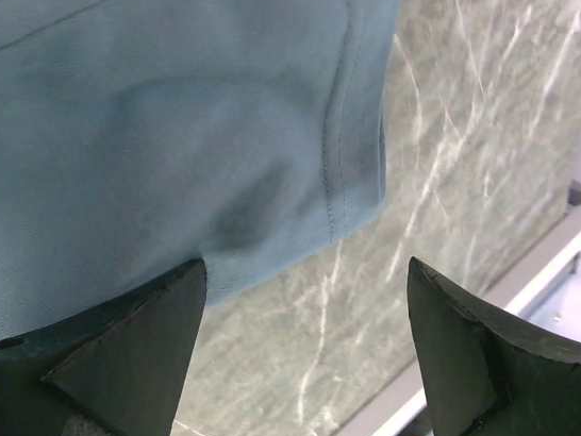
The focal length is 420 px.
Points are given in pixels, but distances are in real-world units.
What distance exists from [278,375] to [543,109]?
0.217m

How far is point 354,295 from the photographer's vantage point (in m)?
0.219

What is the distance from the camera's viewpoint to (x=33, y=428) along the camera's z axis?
0.066 meters

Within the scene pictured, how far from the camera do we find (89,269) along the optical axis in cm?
12.3

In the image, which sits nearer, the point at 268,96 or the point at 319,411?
the point at 268,96

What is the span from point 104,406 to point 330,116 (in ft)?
0.368

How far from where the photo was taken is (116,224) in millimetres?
122

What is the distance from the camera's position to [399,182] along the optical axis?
0.196 meters

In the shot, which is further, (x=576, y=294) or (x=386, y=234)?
(x=576, y=294)

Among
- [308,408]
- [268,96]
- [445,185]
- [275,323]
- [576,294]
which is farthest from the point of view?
[576,294]

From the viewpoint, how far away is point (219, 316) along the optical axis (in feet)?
0.565

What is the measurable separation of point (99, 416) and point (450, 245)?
21.8 centimetres

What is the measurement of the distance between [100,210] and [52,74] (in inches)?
1.42

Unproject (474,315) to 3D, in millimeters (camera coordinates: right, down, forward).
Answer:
(41, 22, 90)

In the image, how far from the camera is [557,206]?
1.071 ft

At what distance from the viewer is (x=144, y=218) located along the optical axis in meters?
0.125

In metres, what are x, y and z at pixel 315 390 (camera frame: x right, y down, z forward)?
(0.015, 0.101, 0.242)

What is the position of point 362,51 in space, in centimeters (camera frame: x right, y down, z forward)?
(2.5, -5.8, 14.4)

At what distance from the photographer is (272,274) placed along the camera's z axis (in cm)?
17.7

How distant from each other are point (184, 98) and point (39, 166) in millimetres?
40

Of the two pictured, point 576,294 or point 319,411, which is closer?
point 319,411

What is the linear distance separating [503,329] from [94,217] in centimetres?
10.6

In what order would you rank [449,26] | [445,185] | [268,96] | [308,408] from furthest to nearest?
[308,408]
[445,185]
[449,26]
[268,96]
